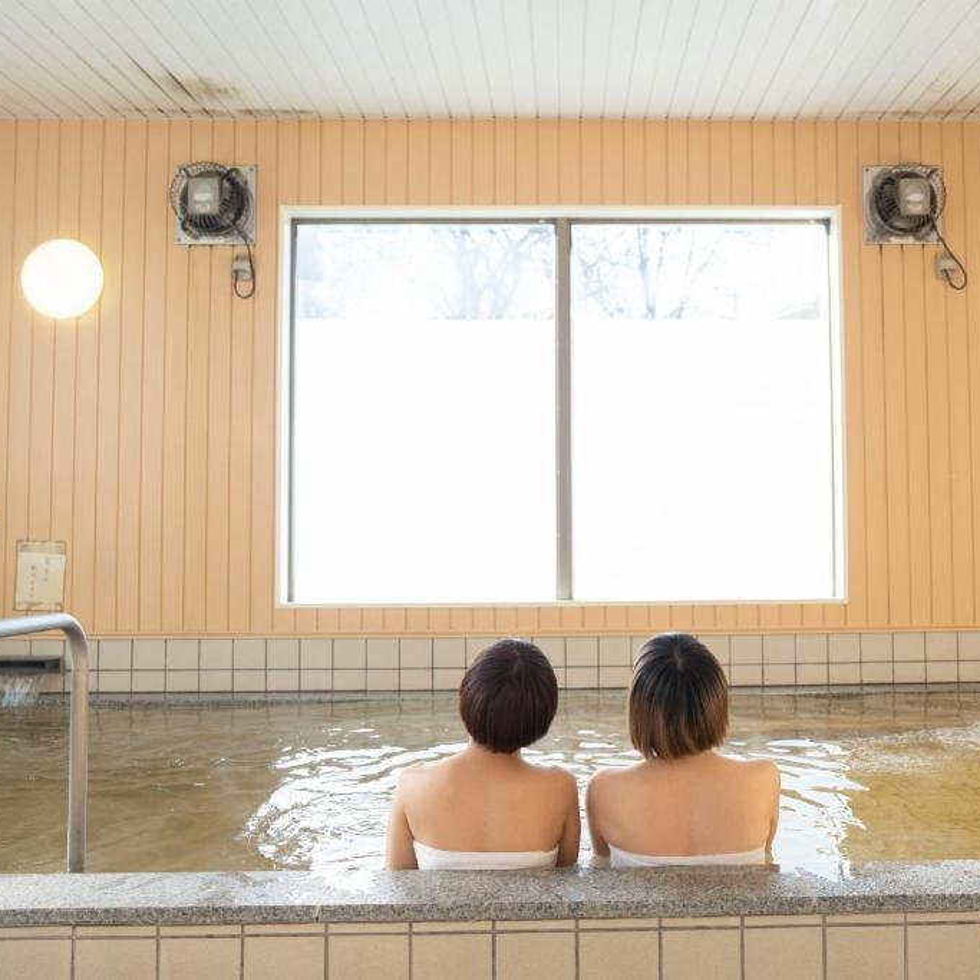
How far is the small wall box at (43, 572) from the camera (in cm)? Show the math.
Edges: (40, 540), (40, 611)
Physical size ≈ 35.6 cm
Size in pixels = 611 - 540 = 71 px
Focal length ≈ 980 px
Distance from the camera = focal length × physical size / size in pixels = 980 × 35.6 / 71 = 491.4 cm
